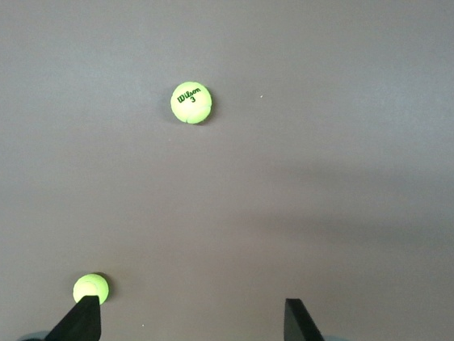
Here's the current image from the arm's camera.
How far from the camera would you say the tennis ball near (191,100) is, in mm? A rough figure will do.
504

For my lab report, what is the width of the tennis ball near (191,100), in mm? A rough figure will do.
67

